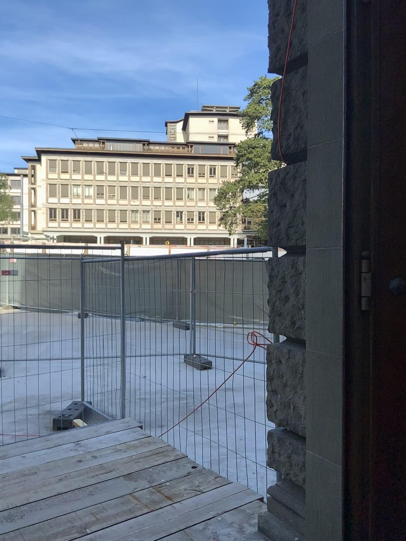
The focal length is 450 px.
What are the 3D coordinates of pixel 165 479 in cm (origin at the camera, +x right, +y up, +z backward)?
(-27, -157, -330)

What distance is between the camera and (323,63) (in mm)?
2121

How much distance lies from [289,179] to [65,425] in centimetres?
374

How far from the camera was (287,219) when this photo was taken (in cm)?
245

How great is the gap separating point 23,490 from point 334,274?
2.62 metres

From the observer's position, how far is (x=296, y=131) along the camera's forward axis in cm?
236

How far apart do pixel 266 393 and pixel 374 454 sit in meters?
0.97

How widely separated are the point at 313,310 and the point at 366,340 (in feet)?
1.65

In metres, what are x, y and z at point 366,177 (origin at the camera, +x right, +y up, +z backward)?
(0.64, 0.34, -1.77)

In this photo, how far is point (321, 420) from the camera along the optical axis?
86.7 inches

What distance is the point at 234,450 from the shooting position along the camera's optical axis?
4.42m

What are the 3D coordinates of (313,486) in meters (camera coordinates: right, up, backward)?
(0.55, -1.09, -2.22)

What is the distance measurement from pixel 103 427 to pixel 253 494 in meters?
1.86

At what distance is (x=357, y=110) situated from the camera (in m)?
1.79

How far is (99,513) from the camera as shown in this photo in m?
2.85

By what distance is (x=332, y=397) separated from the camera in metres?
2.13

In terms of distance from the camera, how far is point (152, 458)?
3652 mm

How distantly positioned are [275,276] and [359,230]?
827mm

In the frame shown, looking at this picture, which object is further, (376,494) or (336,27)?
(336,27)
